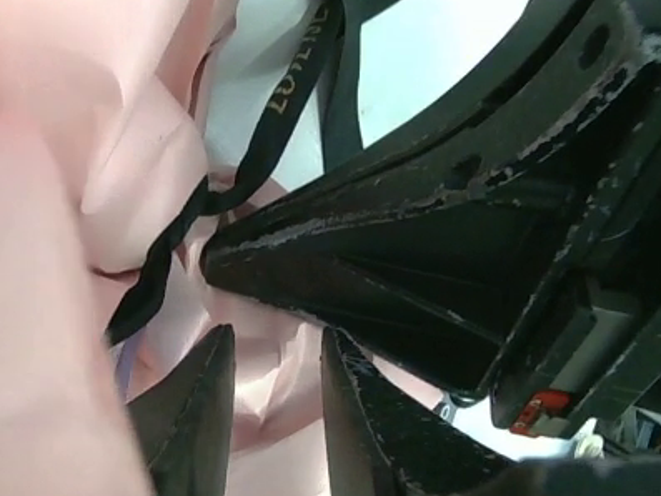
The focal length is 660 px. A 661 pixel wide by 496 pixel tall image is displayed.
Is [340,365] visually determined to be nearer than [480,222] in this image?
Yes

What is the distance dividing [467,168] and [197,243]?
8.6 cm

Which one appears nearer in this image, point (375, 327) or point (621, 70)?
point (621, 70)

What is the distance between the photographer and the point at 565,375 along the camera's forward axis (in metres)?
0.15

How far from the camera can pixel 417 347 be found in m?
0.17

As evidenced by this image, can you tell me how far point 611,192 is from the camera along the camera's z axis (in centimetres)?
12.5

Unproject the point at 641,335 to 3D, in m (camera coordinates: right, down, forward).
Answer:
(0.062, 0.018, 0.134)

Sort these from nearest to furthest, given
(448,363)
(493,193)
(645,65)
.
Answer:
(645,65)
(493,193)
(448,363)

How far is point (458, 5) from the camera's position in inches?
13.03

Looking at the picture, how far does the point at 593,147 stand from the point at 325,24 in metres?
0.13

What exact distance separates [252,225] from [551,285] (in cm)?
7.4

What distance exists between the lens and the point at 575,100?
0.400ft

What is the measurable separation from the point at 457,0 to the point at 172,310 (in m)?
0.23

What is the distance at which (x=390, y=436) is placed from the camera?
8.3 cm

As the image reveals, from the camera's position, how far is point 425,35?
309 mm

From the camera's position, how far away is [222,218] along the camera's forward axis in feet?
0.64

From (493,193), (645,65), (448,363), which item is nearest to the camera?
(645,65)

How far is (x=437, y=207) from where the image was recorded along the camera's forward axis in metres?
0.14

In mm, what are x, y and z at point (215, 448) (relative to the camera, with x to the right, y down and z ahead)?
(-20, 34, 106)

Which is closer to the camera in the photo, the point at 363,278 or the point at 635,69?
the point at 635,69

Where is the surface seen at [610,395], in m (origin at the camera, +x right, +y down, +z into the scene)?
(0.061, 0.033, 0.147)

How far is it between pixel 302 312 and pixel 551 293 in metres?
0.06

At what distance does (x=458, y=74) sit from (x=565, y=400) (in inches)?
9.06
